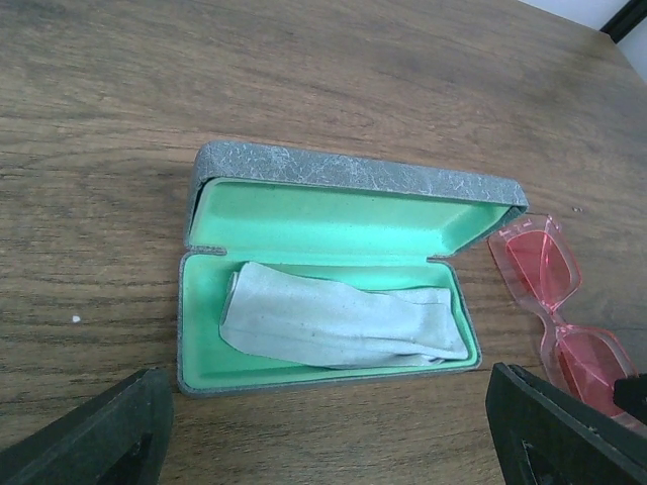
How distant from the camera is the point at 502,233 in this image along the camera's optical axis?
308 millimetres

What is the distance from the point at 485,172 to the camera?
0.34 metres

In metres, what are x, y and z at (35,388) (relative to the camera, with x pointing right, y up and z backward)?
(-0.115, -0.056, -0.155)

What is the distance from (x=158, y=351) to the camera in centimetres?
17.8

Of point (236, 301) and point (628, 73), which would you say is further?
point (628, 73)

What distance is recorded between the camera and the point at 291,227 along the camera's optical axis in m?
0.20

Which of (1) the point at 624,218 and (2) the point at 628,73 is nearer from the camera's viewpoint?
(1) the point at 624,218

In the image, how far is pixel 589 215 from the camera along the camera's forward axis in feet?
1.22

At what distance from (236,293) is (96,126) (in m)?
0.13

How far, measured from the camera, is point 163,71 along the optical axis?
261 millimetres

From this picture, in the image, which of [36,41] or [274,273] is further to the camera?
[36,41]

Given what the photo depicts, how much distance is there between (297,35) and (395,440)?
0.32 meters

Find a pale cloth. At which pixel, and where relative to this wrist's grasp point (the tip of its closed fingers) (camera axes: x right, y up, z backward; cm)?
[334,323], offset (0.3, -0.5, -11.0)

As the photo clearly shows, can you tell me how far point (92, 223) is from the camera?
0.19m

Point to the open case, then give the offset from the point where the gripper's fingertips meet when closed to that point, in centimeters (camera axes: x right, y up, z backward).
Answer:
[344,187], offset (0.6, 5.7, -5.7)

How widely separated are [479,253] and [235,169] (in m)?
0.21

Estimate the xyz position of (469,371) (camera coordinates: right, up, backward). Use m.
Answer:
(0.085, -0.075, -0.235)

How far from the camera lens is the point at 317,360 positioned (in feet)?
0.65

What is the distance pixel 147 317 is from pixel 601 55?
0.74 m
